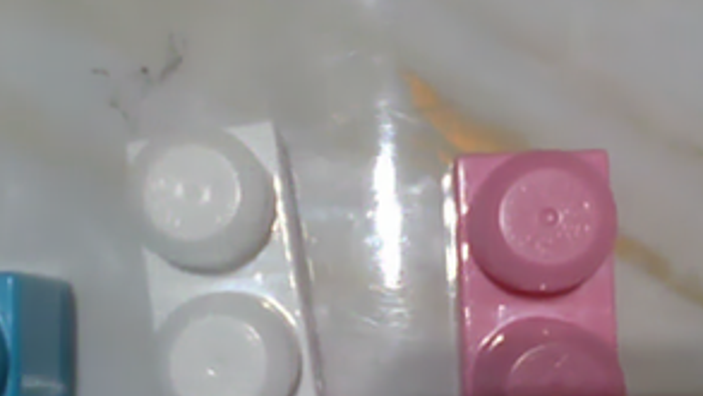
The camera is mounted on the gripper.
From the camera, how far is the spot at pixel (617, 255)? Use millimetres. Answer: 234 millimetres
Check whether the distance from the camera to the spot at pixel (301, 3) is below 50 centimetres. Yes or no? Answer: Yes
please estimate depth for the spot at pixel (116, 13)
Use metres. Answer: 0.244 metres
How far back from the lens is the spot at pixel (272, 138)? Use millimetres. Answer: 221 millimetres
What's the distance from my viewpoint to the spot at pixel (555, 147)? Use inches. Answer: 9.4 inches
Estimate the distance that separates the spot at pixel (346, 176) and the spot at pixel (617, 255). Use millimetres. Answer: 61 millimetres
